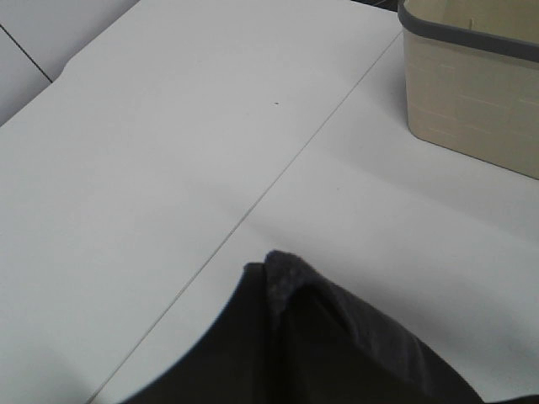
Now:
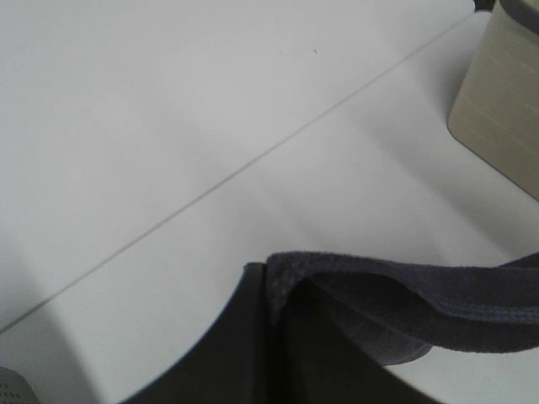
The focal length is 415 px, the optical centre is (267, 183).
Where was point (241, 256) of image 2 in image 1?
hidden
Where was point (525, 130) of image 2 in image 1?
[470, 116]
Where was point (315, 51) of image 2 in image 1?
[277, 103]
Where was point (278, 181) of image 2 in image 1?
[276, 226]
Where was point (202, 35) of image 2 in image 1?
[178, 121]
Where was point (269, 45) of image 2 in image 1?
[236, 111]
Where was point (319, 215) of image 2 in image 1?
[320, 245]
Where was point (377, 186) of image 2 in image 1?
[364, 203]
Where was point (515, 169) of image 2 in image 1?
[480, 150]
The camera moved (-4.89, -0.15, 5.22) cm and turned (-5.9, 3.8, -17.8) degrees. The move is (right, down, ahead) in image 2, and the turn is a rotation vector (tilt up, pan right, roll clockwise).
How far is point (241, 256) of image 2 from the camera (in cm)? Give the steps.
Same point in image 1: hidden, so can't triangulate
Estimated depth ≈ 48.5 cm
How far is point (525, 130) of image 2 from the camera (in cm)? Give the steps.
Same point in image 1: (470, 116)
Lens distortion: small
With the camera's turn undone = (470, 116) rotated by (5.9, -3.8, 17.8) degrees = (457, 135)
Shift in x = 457 - 525 = -68 px
Pixels from centre = 457 - 267 = 190 px
Depth = (focal length · move right - pixels from centre · move ahead) / shift = (415 · (-4.89) - 190 · 5.22) / (-68) = (-2029.35 - 991.8) / (-68) = -3021.15 / (-68) = 44.4 cm
